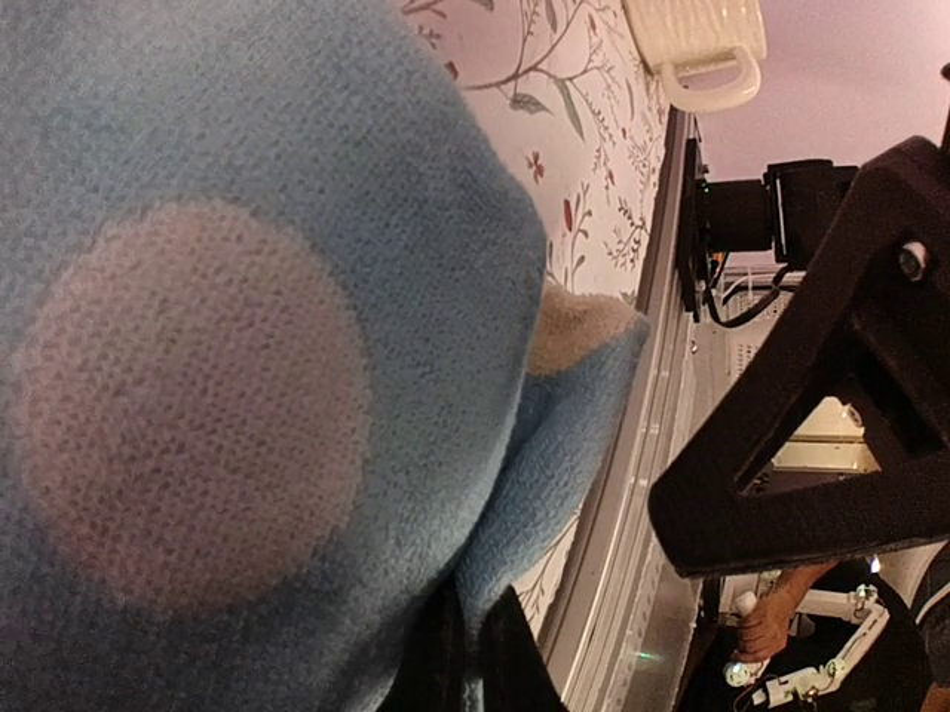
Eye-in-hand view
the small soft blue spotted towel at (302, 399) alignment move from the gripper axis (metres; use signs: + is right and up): (-0.021, 0.055)
